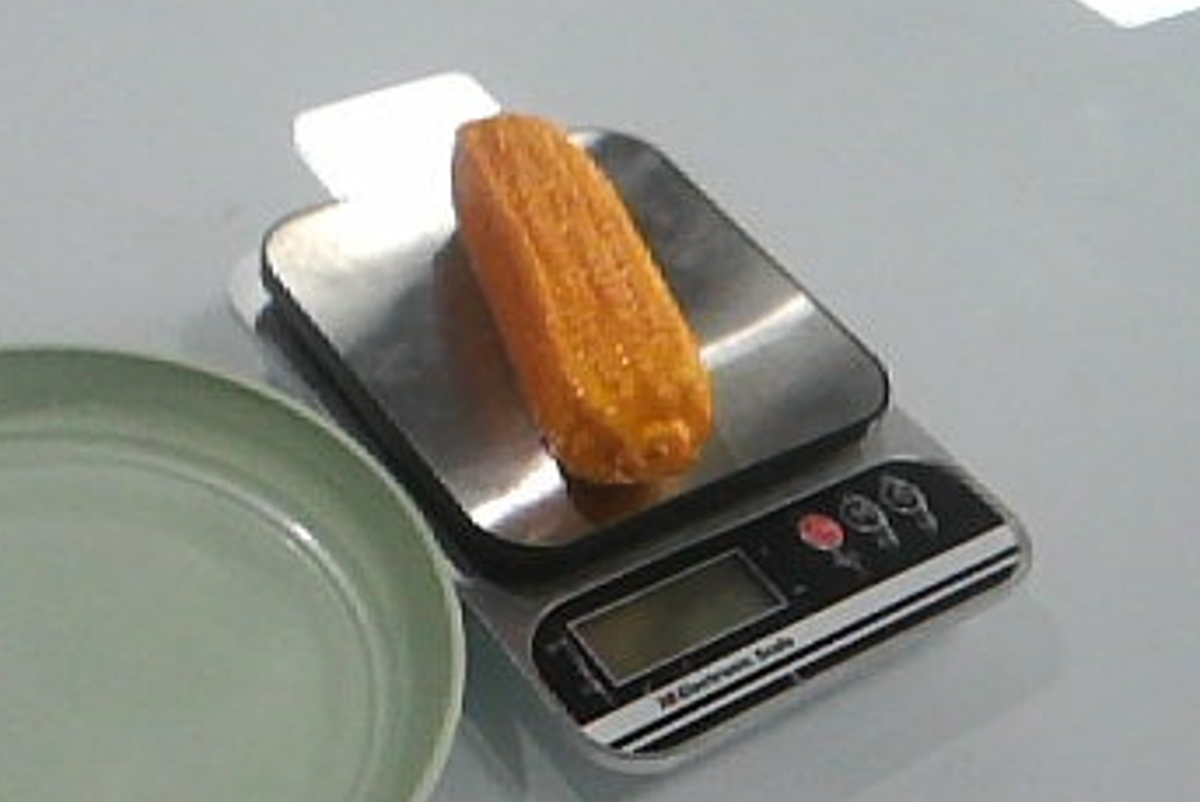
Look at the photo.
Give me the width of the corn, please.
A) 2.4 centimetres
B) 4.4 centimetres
B
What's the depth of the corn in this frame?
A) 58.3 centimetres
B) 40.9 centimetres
B
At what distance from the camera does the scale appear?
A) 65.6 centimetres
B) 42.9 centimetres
B
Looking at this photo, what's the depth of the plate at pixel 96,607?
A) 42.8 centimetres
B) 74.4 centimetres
A
